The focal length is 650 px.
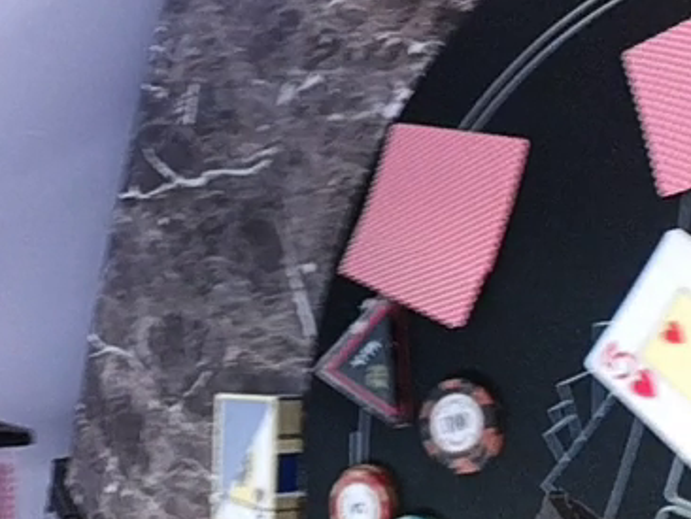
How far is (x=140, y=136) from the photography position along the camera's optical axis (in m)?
0.63

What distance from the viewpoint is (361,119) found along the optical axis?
0.37 metres

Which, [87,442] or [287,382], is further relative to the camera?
[87,442]

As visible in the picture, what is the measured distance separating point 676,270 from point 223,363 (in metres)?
0.32

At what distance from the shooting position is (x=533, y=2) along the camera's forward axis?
282 millimetres

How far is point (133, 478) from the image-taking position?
21.63 inches

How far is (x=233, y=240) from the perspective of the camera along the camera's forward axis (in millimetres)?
465

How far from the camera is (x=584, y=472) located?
0.24 meters

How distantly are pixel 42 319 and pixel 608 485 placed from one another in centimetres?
62.9

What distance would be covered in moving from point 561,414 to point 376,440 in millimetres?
109

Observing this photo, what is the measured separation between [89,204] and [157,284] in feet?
0.64

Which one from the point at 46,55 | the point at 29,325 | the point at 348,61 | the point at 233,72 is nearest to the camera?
the point at 348,61

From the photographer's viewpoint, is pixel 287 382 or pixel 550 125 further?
pixel 287 382

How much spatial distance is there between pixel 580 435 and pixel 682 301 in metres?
0.07

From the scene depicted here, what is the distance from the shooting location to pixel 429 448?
11.50 inches

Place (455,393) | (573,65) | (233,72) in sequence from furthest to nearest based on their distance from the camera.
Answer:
1. (233,72)
2. (455,393)
3. (573,65)

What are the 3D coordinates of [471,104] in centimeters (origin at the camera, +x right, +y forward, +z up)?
(6.2, 30.7, 7.5)

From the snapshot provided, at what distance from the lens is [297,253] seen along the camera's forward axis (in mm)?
404

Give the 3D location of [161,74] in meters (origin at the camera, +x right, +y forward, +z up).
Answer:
(-0.183, 0.613, 0.186)

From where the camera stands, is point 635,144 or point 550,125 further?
point 550,125

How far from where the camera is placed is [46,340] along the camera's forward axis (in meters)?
0.68

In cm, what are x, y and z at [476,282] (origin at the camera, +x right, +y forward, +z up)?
(5.9, 28.5, -1.0)

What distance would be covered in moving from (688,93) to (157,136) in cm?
49.4
